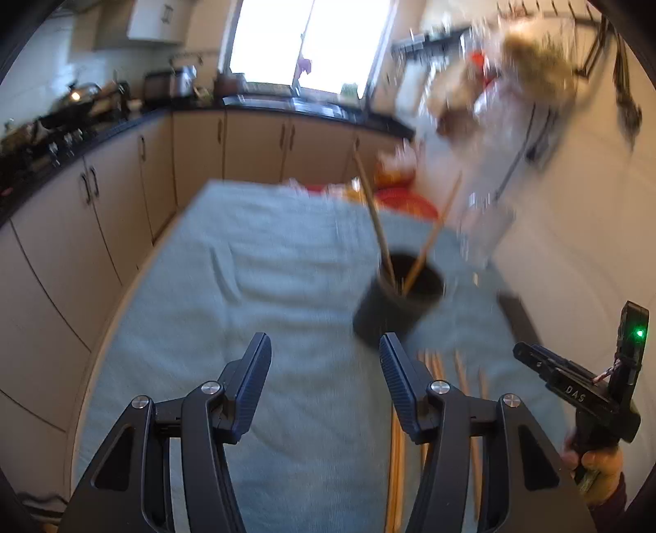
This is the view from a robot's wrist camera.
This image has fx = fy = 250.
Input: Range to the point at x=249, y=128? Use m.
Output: Somewhere near 1.188 meters.
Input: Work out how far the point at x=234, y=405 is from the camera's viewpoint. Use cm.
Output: I'd say 6.9 centimeters.
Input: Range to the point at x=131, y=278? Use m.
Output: Estimated at 1.046 meters.
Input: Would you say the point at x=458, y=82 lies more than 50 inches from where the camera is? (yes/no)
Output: no
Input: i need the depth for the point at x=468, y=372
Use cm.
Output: I'd estimate 29.1 centimeters.
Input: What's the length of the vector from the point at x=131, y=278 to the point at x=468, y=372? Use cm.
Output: I'd say 144.5 centimeters.
